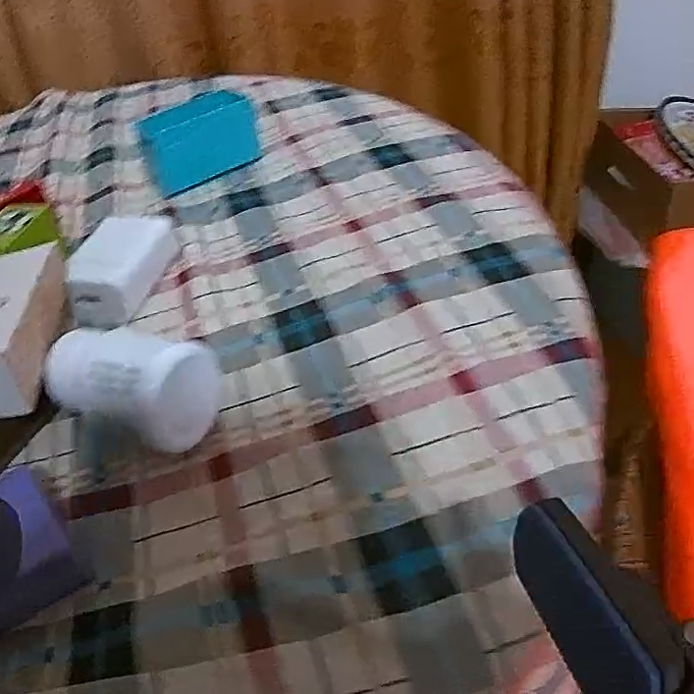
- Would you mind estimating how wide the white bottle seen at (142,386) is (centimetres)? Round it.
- My estimate is 3 cm.
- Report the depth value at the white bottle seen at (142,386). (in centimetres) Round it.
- About 17 cm.
